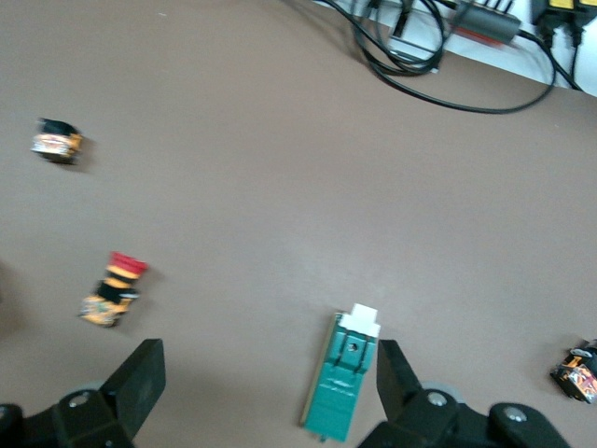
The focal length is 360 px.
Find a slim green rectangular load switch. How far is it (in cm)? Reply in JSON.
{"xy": [353, 335], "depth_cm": 35.8}
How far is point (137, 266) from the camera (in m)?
0.380
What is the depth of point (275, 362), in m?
0.389
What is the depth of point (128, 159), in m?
0.435
